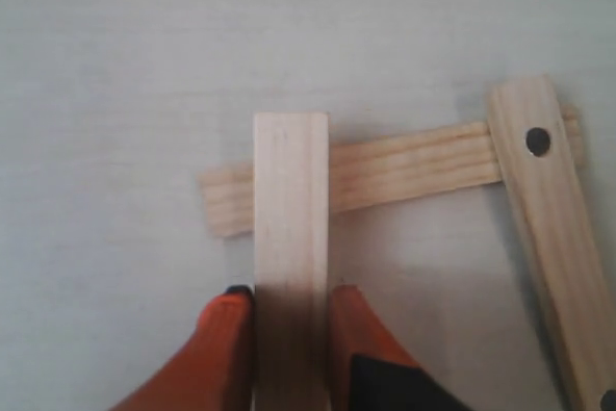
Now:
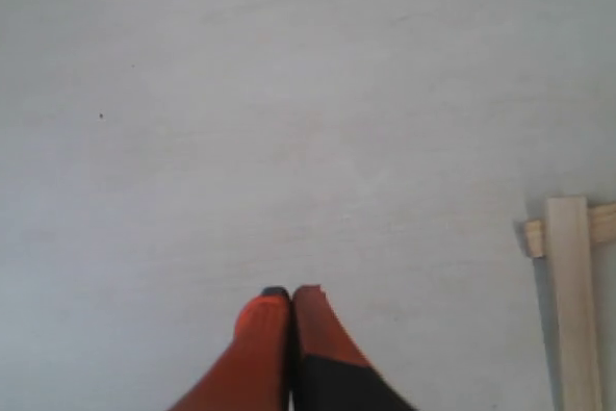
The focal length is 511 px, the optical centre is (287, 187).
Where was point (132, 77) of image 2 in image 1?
out of view
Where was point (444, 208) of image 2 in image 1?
[80, 132]
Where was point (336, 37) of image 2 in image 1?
out of view
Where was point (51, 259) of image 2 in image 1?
out of view
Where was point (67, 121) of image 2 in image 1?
out of view
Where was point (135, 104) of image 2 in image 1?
out of view
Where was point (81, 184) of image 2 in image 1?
out of view
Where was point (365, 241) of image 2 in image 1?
out of view
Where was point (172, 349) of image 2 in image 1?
out of view
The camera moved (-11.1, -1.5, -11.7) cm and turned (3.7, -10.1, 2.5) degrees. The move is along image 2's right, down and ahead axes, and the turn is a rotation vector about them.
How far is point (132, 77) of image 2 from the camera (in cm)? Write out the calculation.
Same point in image 1: out of view, so can't triangulate
Estimated depth ≈ 28.8 cm
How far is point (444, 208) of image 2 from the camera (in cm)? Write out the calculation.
Same point in image 1: (80, 132)
Lens distortion: small
Corrected for the turn = (80, 132) rotated by (-3.7, 10.1, -2.5) degrees = (178, 174)
Disparity in x = 178 - 444 = -266 px
Pixels from centre = 178 - 287 = -109 px
Depth = (focal length · move right - pixels from centre · move ahead) / disparity = (511 · (-11.1) - (-109) · (-11.7)) / (-266) = (-5672.1 - 1275.3) / (-266) = -6947.4 / (-266) = 26.1 cm
